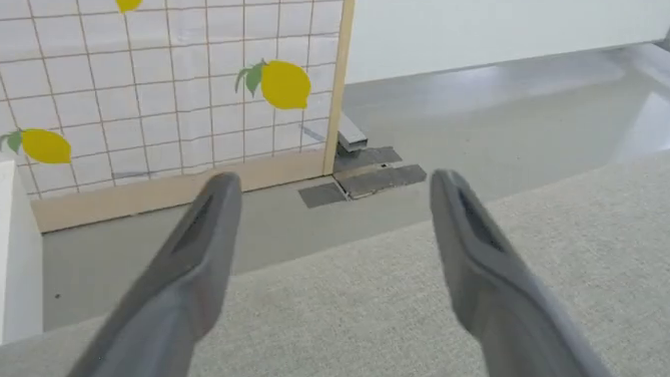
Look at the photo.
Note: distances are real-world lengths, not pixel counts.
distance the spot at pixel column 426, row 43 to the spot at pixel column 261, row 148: 18 in
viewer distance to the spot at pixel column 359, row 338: 10 in
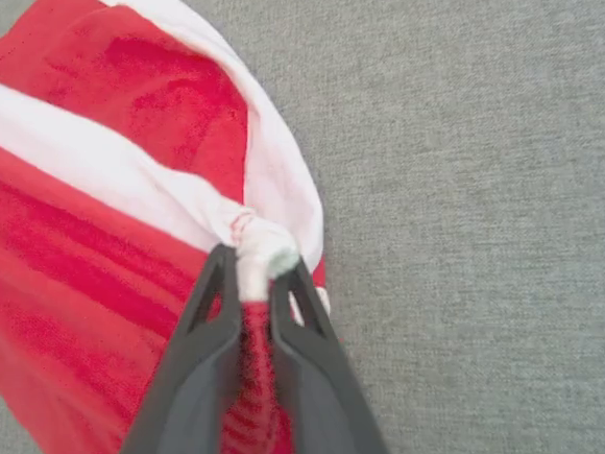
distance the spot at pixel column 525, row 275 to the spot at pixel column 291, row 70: 5 in
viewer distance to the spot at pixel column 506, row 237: 7 in
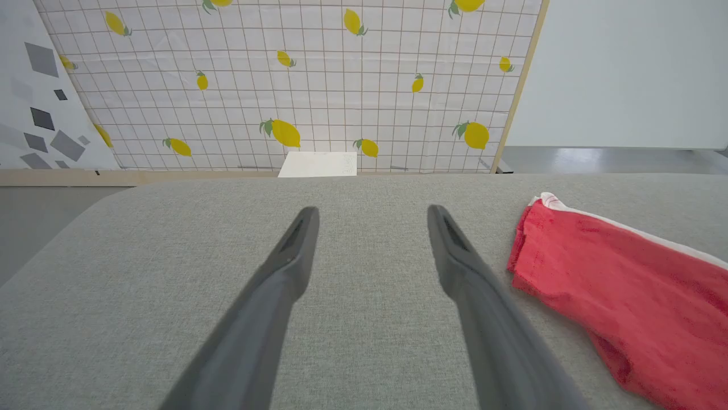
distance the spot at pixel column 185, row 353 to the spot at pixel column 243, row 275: 3 in
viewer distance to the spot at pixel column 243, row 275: 9 in
